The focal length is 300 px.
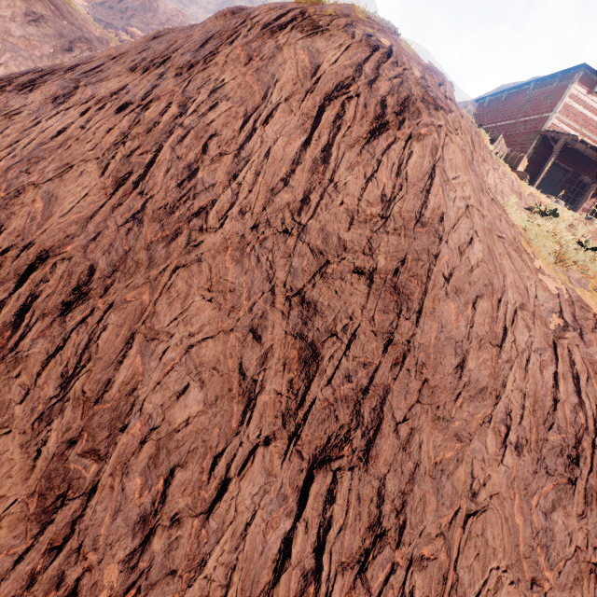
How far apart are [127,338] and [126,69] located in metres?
6.42

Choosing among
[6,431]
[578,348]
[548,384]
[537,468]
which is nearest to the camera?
[6,431]

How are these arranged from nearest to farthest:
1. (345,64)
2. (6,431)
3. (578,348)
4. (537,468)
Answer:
(6,431) < (537,468) < (578,348) < (345,64)

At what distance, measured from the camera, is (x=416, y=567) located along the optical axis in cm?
306

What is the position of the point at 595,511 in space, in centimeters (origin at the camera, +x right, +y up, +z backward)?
(332, -238, -333)

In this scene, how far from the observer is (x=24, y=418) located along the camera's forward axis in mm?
3150

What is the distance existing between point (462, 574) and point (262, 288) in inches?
146

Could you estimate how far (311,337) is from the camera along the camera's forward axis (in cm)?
358

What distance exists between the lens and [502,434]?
137 inches

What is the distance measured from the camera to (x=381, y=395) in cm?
342

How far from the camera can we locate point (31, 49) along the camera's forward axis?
64.5 feet

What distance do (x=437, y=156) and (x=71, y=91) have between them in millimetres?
7408

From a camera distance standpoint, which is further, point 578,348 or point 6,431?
point 578,348

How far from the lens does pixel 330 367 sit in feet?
11.5

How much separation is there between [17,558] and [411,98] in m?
6.87

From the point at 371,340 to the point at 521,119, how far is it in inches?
837

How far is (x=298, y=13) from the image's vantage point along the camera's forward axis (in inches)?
221

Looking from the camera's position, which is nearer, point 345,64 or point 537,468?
point 537,468

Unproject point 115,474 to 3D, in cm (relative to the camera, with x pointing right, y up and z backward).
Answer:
(-187, -179, -304)

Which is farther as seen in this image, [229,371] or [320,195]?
[320,195]

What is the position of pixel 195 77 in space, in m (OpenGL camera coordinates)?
(-1.78, 3.81, -5.16)

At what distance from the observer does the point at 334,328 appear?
3.59 metres

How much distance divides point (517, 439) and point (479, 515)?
0.94 m
